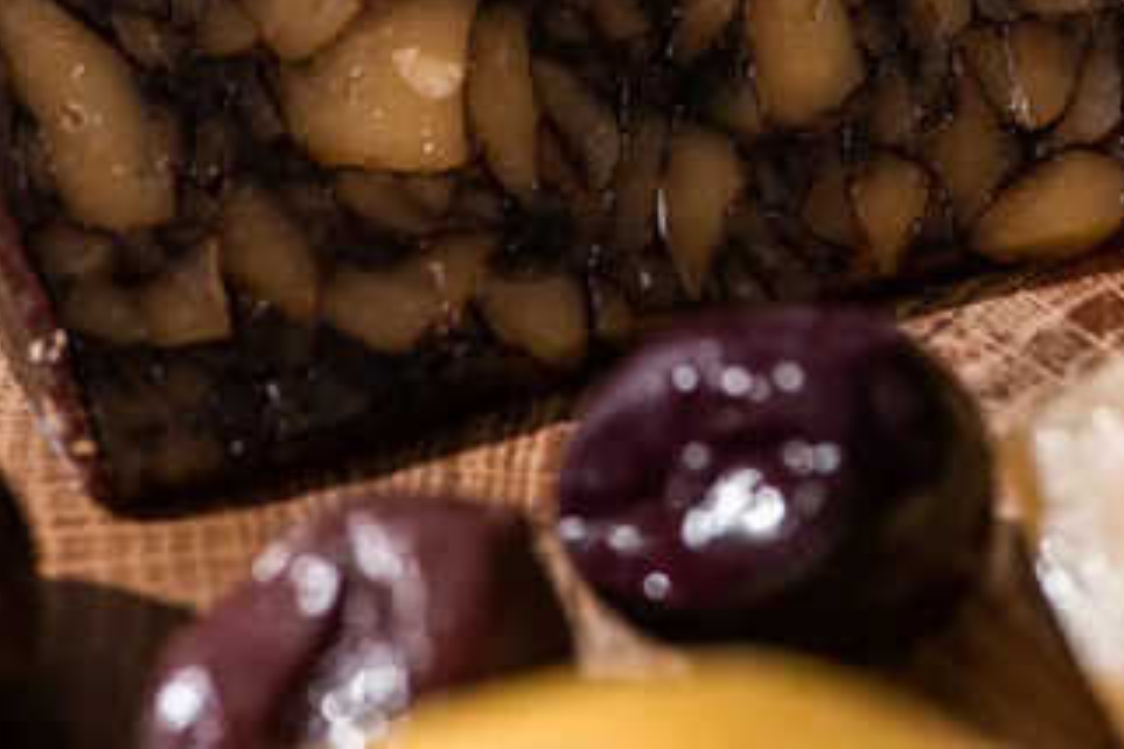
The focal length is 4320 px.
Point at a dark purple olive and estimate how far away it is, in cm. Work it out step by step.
Location: (779, 484)
Endpoints: (562, 474), (989, 495)
Apparent size = sqrt((989 - 562)^2 + (495 - 474)^2) = 428 px
Actual size: about 2.2 cm
Depth = focal length * actual size / apparent size = 4320 * 2.2 / 428 = 22.2 cm
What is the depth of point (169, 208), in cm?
24.6
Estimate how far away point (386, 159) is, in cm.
25.0
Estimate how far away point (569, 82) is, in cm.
25.4
